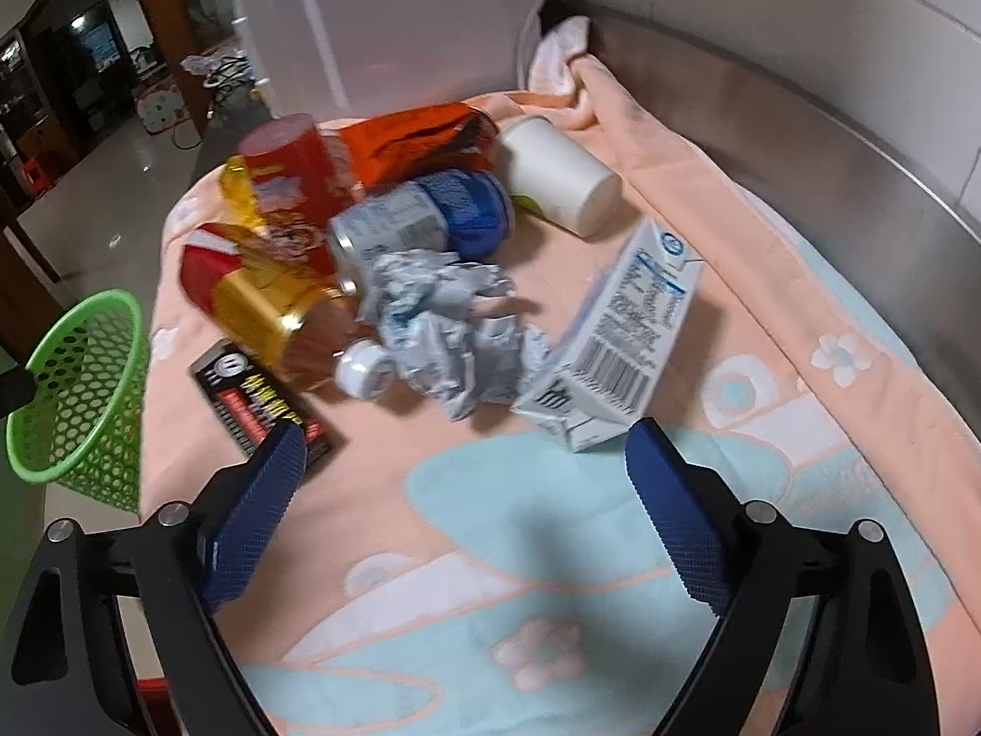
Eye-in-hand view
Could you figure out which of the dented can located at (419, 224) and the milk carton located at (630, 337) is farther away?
dented can

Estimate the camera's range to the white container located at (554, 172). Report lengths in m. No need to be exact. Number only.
0.29

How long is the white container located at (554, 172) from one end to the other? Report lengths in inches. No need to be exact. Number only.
4

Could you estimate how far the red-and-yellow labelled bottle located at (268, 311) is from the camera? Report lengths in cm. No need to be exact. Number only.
23

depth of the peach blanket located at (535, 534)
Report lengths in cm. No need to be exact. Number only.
19

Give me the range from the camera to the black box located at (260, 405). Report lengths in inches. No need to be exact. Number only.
9

